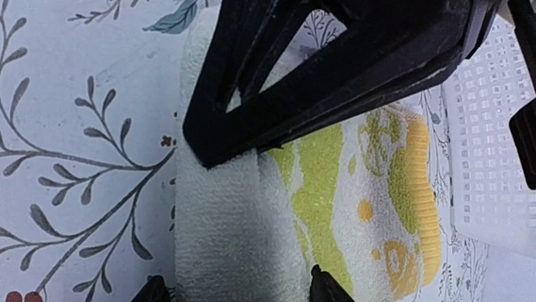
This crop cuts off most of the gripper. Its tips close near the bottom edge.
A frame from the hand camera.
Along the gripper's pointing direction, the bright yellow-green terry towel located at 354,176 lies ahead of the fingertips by 5.5 centimeters.
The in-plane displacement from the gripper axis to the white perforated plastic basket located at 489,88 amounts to 22.3 centimeters right and 2.2 centimeters up.
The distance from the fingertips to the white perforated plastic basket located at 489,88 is 27.0 centimeters.
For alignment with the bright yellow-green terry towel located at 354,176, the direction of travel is right.
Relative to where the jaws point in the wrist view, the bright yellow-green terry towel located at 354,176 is 0.5 centimeters up.
